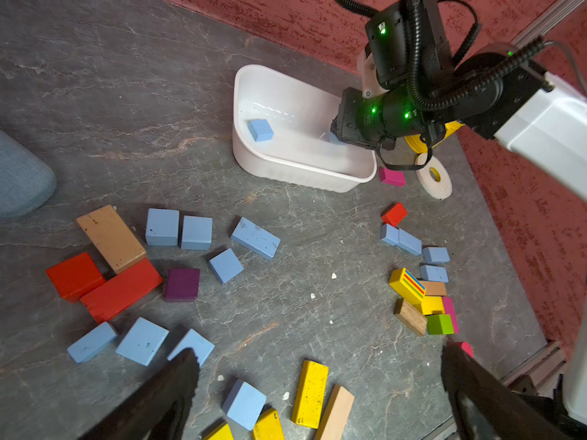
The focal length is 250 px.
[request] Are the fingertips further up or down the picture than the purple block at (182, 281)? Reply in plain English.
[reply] In the picture, the fingertips appear further down.
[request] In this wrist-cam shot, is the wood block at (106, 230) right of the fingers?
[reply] No.
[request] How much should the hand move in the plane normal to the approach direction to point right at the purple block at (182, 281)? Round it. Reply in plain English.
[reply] To center the purple block at (182, 281) on the tool axis, the gripper moves 14 cm left and 8 cm down.
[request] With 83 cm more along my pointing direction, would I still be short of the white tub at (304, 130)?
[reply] No.
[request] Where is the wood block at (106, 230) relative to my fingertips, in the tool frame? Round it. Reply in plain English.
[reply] The TCP reaches the wood block at (106, 230) after a tool-frame translation of 21 cm left, 3 cm down and 15 cm forward.
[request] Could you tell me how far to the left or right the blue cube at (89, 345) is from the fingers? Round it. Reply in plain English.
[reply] The side offset from the fingertips to the blue cube at (89, 345) works out to 19 cm left.
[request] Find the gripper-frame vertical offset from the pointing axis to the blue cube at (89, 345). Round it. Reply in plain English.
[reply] The gripper's vertical error to the blue cube at (89, 345), expressed in its own frame, is 9 cm down.
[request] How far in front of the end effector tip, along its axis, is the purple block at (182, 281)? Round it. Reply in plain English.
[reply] In the gripper's forward direction, the gap from the tips to the purple block at (182, 281) measures 14 cm.
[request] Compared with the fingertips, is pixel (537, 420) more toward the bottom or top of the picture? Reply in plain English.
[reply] Pixel (537, 420) is closer to the bottom edge than the fingertips.
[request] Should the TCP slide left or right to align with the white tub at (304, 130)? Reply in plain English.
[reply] The side of the gripper that the white tub at (304, 130) is on is the left.
